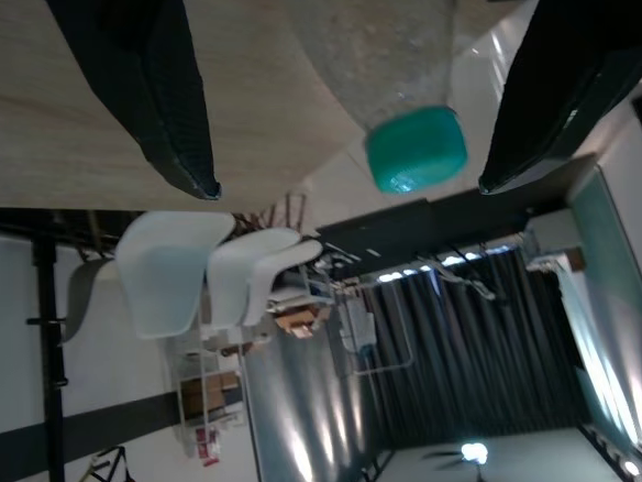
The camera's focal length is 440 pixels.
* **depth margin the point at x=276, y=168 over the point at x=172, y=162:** 50.3 cm.
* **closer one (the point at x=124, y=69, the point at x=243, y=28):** The point at x=124, y=69.
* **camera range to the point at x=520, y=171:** 10.0 cm.
